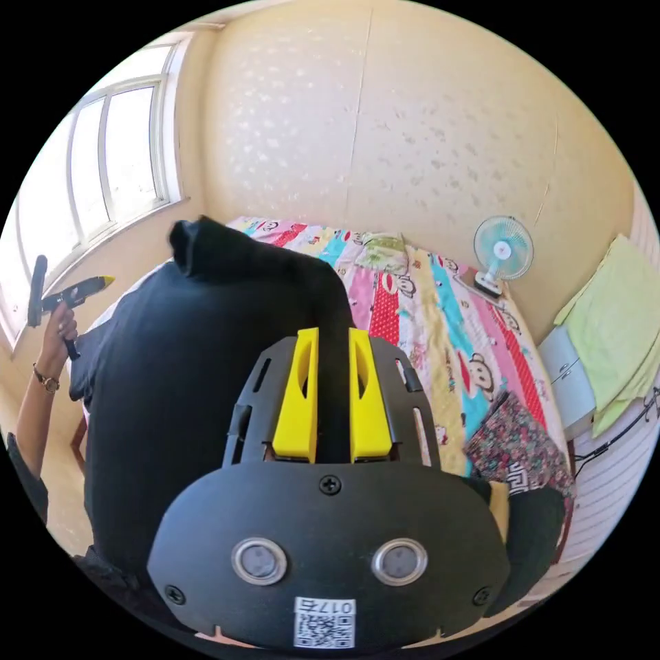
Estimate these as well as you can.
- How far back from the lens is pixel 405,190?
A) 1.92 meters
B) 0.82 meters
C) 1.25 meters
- C
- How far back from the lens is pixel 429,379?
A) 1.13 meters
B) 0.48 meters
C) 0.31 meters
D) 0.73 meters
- D
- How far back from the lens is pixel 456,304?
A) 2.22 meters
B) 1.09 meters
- B
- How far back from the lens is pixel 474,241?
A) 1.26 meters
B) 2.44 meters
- A
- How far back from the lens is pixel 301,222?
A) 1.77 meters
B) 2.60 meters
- A
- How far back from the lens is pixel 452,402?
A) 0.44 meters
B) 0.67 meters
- B
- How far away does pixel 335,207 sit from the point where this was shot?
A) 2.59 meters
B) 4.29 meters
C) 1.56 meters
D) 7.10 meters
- C
